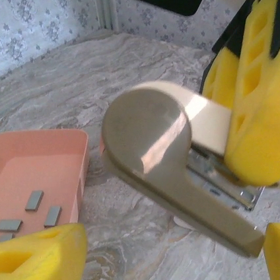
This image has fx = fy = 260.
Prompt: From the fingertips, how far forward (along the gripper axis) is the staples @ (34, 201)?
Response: 18.0 cm

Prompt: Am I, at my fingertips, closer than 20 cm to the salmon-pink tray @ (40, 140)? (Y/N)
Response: N

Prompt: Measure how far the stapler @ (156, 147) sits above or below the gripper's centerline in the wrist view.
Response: 3.9 cm up

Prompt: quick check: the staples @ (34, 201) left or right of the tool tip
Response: Left

